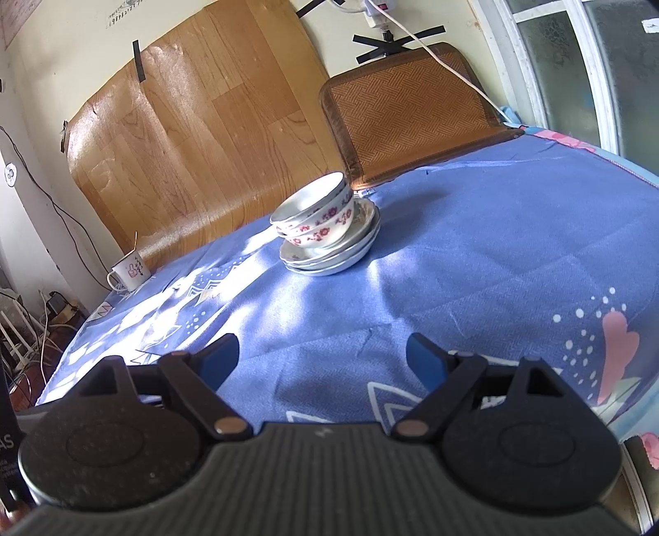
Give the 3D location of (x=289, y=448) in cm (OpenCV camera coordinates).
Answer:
(-0.6, 3.5, 5.0)

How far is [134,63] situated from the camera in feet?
1.805

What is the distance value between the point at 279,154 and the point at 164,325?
46.9cm

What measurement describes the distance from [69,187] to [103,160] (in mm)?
188

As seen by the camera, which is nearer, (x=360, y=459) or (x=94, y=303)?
(x=360, y=459)

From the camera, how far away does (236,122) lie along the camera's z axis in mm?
645

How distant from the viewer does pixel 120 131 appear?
24.91 inches

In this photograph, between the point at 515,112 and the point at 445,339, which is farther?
the point at 515,112

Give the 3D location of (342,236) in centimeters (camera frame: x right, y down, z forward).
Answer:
(2.1, -2.7, 30.1)

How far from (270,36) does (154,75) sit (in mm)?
305

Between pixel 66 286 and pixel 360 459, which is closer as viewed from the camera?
pixel 360 459

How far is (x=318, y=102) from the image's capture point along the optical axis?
622 millimetres

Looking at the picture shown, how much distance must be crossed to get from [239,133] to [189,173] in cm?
16.8

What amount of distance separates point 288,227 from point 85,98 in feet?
2.721

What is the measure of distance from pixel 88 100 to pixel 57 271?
520 mm

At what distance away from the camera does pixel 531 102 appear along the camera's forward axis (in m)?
0.538

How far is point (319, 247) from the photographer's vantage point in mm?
302

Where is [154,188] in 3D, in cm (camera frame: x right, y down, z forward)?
(-45.0, -20.5, 72.4)

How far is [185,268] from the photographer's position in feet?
1.999

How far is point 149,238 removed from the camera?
2.602ft

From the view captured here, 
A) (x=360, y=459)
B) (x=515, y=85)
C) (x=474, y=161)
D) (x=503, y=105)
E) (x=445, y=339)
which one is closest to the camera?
(x=360, y=459)

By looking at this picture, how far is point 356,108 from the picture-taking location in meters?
0.601

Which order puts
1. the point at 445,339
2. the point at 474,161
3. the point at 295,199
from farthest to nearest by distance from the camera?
the point at 474,161 > the point at 295,199 > the point at 445,339
